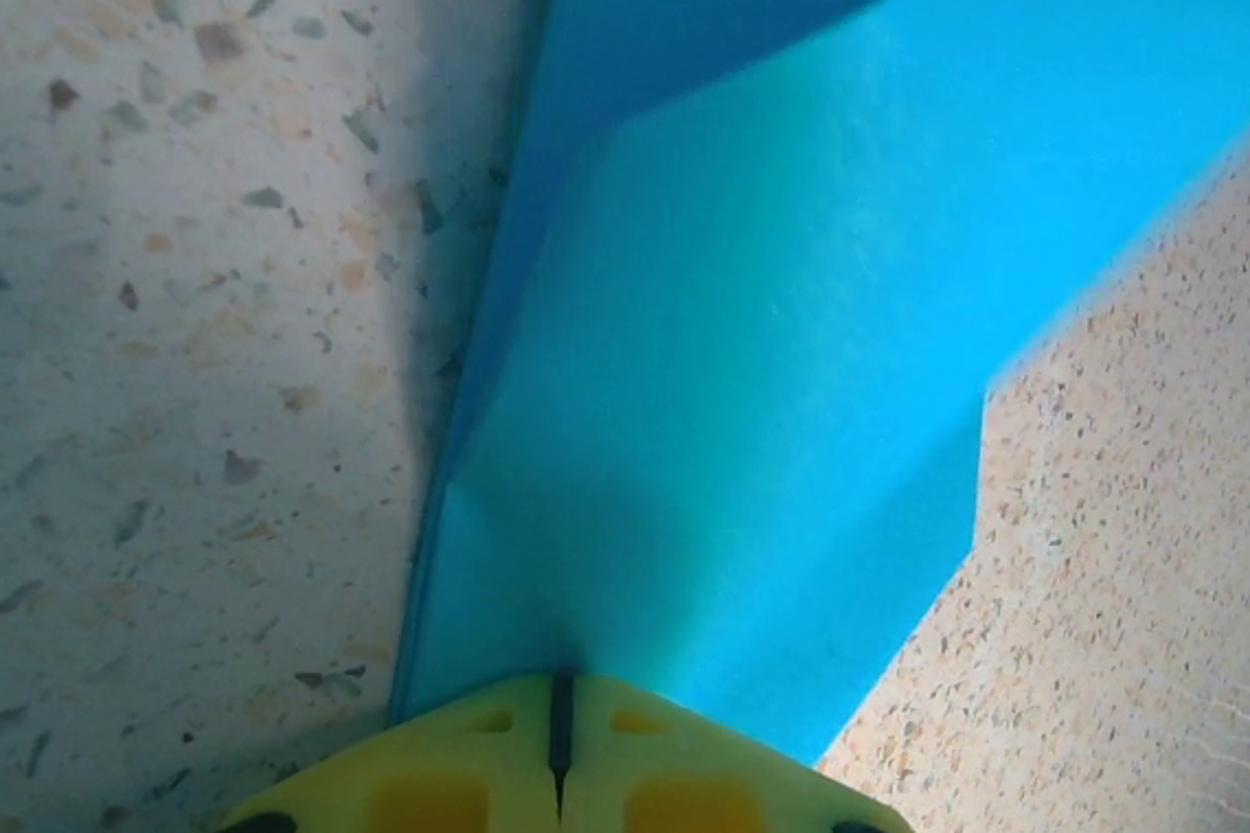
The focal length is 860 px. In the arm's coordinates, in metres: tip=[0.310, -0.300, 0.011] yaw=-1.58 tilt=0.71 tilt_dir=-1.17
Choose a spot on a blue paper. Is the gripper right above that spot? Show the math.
Blue paper: pixel (641, 487)
Where the gripper would land: (545, 710)
Offset right in the image ≈ 0.004 m
Offset up in the image ≈ 0.028 m
Image right, in the arm's axes = (cos(yaw), sin(yaw)) = (cos(-1.58), sin(-1.58)) = (-0.009, -1.000)
Image up, in the arm's axes = (-sin(yaw), cos(yaw)) = (1.000, -0.009)
Move = offset right × image right + offset up × image up = 0.004 × (-0.009, -1.000) + 0.028 × (1.000, -0.009) = (0.028, -0.004) m
New position = tip + move = (0.310, -0.300) + (0.028, -0.004) = (0.338, -0.304) m
Distance to move = √(0.028² + (-0.004)²) = 0.028 m
Lined up (within 0.02 m)? 0.028 ≥ 0.02, so no
